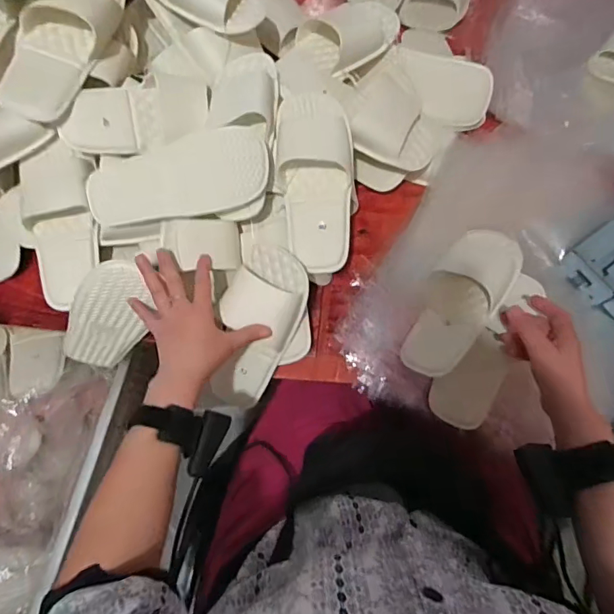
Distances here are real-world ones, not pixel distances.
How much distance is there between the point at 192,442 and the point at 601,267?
59.5 centimetres

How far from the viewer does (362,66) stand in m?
0.675

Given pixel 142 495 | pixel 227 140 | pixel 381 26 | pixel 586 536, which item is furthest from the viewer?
pixel 381 26

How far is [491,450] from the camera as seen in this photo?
593 millimetres

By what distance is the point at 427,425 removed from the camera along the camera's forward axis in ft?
2.023

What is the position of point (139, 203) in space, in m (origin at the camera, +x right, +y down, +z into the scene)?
(-0.213, -0.131, 0.577)

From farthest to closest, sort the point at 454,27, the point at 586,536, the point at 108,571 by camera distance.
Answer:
the point at 454,27 → the point at 586,536 → the point at 108,571

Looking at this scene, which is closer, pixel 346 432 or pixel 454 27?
pixel 346 432

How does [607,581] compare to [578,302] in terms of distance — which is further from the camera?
[578,302]

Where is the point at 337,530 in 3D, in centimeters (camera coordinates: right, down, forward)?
(3.2, 23.4, 47.5)

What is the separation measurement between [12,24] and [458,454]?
79.2 cm

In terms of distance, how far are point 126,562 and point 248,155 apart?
1.502 ft

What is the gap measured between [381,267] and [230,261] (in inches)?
8.55

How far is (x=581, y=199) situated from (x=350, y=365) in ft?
1.503

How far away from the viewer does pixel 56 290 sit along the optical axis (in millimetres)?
630

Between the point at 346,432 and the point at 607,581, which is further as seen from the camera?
the point at 346,432

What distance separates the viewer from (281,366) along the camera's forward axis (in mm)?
649

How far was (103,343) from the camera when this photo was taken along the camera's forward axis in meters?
0.625

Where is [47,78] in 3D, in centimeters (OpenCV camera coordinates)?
(-33.1, -29.1, 57.9)

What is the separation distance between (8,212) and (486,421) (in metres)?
0.727

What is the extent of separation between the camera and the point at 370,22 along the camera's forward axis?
0.680 meters

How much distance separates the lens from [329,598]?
286mm

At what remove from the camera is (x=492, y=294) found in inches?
22.93
